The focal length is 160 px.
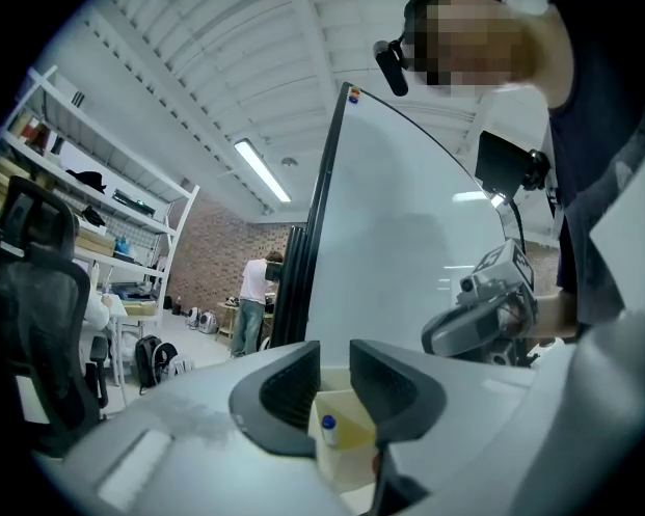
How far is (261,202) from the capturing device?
312.9 centimetres

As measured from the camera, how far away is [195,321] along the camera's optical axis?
2608mm

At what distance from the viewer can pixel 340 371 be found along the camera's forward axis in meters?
0.171

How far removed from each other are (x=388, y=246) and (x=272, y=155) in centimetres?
231.2

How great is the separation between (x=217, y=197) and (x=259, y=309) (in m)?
2.113

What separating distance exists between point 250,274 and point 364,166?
1856mm

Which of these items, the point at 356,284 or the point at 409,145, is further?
the point at 409,145

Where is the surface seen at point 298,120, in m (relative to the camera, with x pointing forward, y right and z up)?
(1.397, -0.273, 1.505)

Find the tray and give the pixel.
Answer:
[351, 433]

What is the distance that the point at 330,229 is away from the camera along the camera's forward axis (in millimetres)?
210

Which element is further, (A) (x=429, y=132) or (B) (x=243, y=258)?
(B) (x=243, y=258)

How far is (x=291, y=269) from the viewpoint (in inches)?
6.89

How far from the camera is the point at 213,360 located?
159.2 centimetres

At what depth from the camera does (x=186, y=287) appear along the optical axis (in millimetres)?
3230

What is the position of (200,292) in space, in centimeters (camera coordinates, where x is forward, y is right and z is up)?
(315.2, -288.1, -79.5)

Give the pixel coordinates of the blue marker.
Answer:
(327, 425)

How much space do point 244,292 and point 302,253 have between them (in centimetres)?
187.4

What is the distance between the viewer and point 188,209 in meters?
1.307

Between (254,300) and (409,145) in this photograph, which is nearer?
(409,145)
